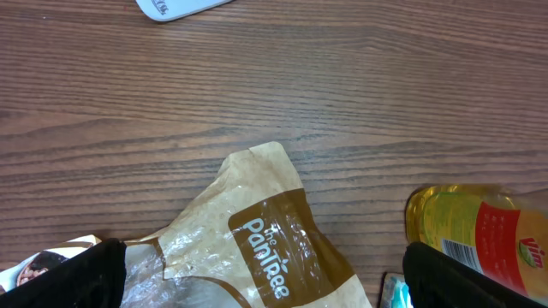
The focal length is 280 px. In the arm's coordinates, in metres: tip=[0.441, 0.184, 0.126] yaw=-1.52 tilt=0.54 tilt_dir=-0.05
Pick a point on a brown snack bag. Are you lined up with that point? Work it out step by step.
Brown snack bag: at (242, 253)
Where the gripper would land: (264, 220)
Error right in the picture ≈ -0.014 m
Error up in the picture ≈ -0.020 m
Picture right, in the arm's axes = (cos(yaw), sin(yaw)) = (cos(-1.52), sin(-1.52)) = (0.051, -0.999)
Picture up, in the arm's axes = (-sin(yaw), cos(yaw)) = (0.999, 0.051)
Move = error right × picture right + error up × picture up = -0.014 × (0.051, -0.999) + (-0.020) × (0.999, 0.051) = (-0.021, 0.013) m
Goal = tip + move = (0.441, 0.184) + (-0.021, 0.013) = (0.420, 0.197) m
Distance to move = √((-0.021)² + 0.013²) = 0.025 m
Lined up (within 0.02 m)? 0.025 ≥ 0.02, so no
